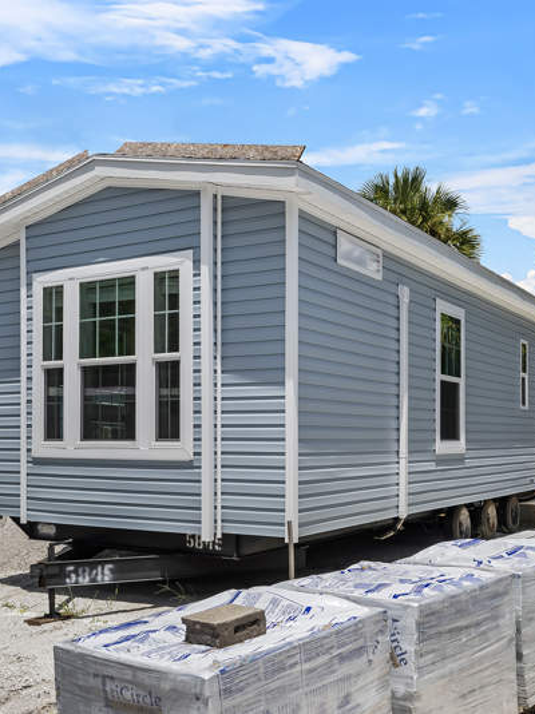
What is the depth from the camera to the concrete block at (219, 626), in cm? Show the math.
Opposite edges: (184, 636), (266, 617)
True size across the line of sight ≈ 33.2 cm
Apparent size = √((266 − 184)² + (636 − 617)²) = 84 px
Focal length ≈ 860 px
Distance = focal length × true size / apparent size = 860 × 33.2 / 84 = 339.9 cm
